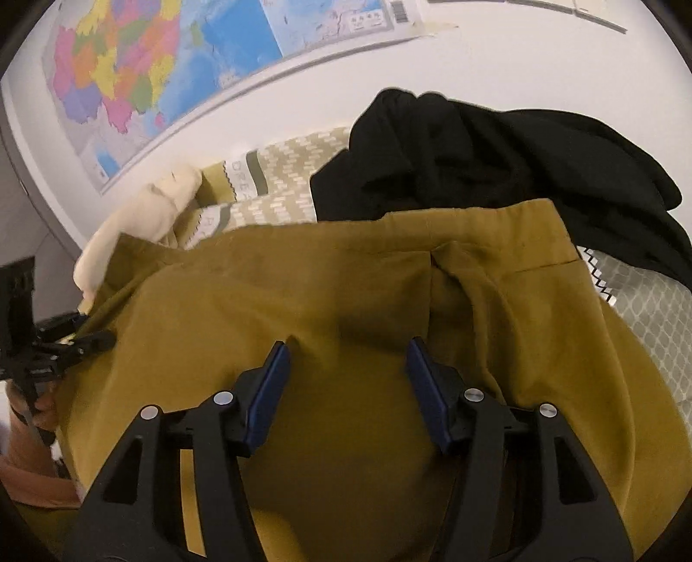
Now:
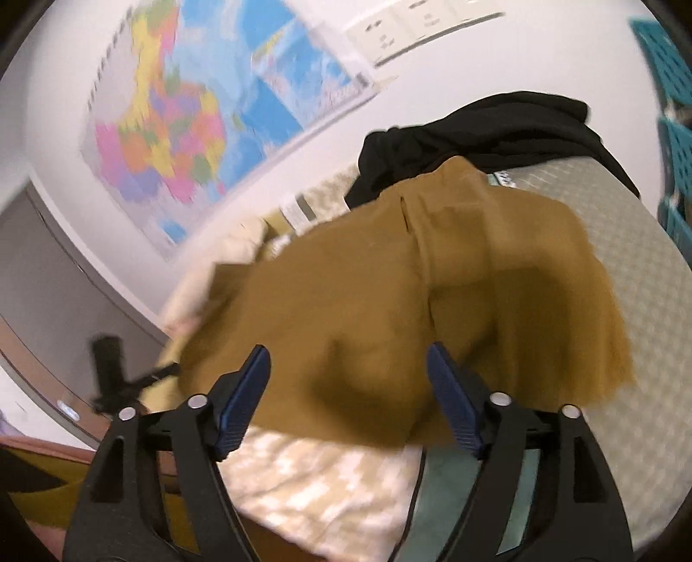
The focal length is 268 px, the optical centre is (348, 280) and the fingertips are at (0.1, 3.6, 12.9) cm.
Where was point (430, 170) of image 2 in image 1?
[495, 205]
